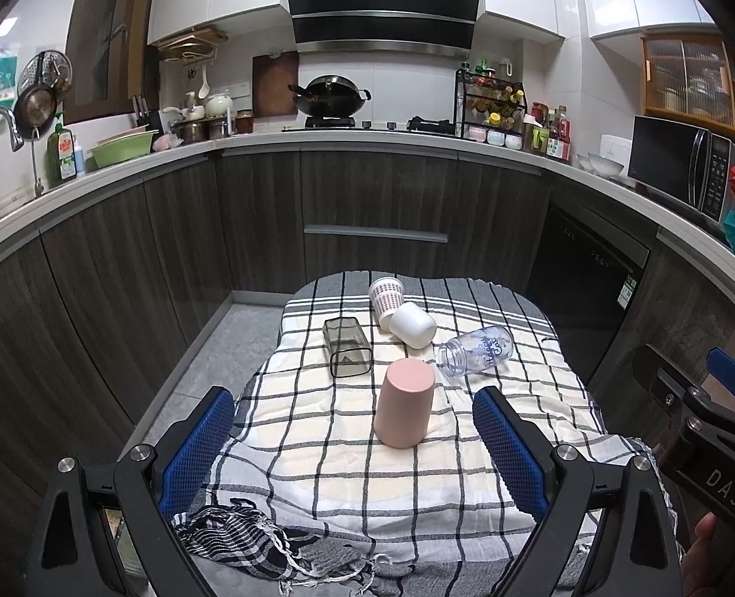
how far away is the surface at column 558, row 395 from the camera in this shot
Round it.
44cm.
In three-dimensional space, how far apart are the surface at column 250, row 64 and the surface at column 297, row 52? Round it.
28cm.
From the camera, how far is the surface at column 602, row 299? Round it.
71cm.
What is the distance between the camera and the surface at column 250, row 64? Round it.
126cm.
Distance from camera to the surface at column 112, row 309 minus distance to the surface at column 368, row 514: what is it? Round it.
34cm.
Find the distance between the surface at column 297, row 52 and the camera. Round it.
124cm.
